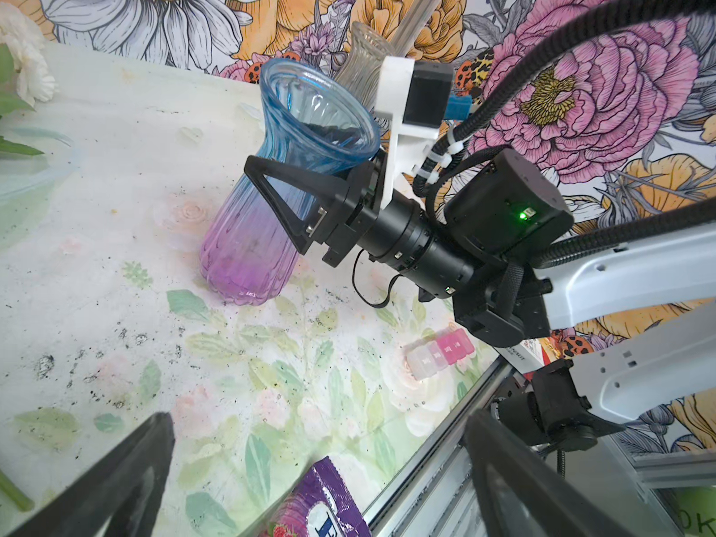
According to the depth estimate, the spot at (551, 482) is 2.9 inches from the camera.
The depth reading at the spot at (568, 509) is 2.7 inches.
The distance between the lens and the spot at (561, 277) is 10.1 inches.
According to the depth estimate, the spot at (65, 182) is 11.8 inches from the camera.
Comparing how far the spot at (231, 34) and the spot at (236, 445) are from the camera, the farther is the spot at (231, 34).
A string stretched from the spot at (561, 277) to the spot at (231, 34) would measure 26.0 inches.
